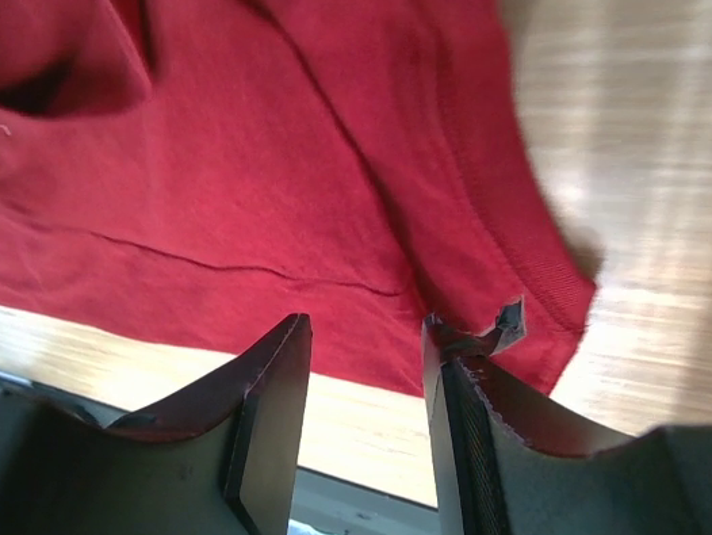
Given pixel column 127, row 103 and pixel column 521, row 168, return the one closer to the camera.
Pixel column 521, row 168 is in front.
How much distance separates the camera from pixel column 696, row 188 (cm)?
Close to 13.6 centimeters.
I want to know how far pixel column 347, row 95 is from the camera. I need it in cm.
Looks like 15.2 centimeters.
